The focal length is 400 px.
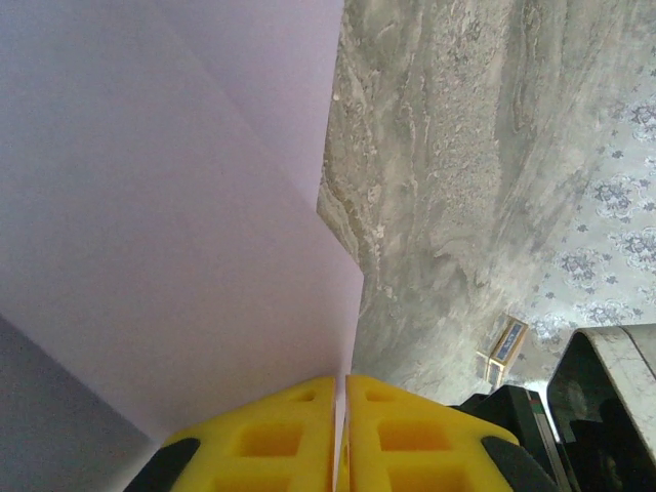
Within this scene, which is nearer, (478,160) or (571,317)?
(478,160)

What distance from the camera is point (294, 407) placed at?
7.3 centimetres

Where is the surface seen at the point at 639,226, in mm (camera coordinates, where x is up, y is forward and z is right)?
(29, 559, 430)

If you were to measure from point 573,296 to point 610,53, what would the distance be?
0.418m

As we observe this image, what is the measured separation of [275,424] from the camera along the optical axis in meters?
0.070

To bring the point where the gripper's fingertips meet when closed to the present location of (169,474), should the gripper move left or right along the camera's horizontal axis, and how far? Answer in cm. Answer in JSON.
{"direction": "left", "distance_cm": 2.4}

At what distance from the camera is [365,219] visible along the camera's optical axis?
0.114 m

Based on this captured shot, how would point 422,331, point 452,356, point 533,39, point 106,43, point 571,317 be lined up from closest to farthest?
point 106,43 < point 533,39 < point 422,331 < point 452,356 < point 571,317

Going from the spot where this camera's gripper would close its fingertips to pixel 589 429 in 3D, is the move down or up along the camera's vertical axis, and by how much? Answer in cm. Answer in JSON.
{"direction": "down", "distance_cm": 1.8}

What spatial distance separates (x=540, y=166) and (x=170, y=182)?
10.30 inches

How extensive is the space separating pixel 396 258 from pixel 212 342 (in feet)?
0.277

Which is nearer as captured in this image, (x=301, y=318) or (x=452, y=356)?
(x=301, y=318)

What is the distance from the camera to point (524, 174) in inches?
9.27

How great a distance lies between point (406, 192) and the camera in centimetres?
12.6

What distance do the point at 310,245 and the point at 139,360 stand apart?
1.47 inches

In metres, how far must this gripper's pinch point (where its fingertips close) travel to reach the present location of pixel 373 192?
0.054

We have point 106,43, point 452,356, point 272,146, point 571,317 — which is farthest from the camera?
point 571,317

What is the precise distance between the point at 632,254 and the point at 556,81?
0.479 metres

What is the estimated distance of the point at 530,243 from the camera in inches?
13.97

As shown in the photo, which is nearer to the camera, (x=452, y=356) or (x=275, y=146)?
(x=275, y=146)

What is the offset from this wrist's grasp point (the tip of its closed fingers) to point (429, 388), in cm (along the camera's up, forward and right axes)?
(-6.1, 17.8, 6.4)

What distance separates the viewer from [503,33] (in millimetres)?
136

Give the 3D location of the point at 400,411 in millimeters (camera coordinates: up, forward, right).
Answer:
(-29, 71, 12)

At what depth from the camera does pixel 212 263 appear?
6.6 centimetres

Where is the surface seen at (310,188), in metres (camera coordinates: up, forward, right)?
(0.013, 0.088, -0.005)

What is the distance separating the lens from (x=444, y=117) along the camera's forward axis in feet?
0.414

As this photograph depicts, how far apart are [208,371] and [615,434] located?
0.332 feet
